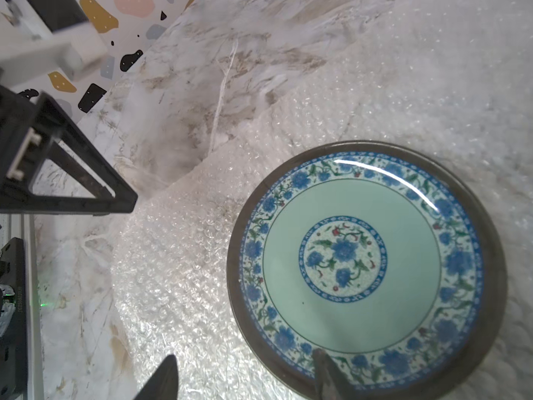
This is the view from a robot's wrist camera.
<question>To put the bubble wrap at (472,80) dead centre, is aiming the camera a bit more to the right the correct fix? Answer in JSON.</question>
<answer>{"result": "yes"}</answer>
<question>Turning the image 90 degrees clockwise, in which half would the round plate at (366,264) land, bottom or top? Answer in JSON.</question>
<answer>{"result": "bottom"}</answer>
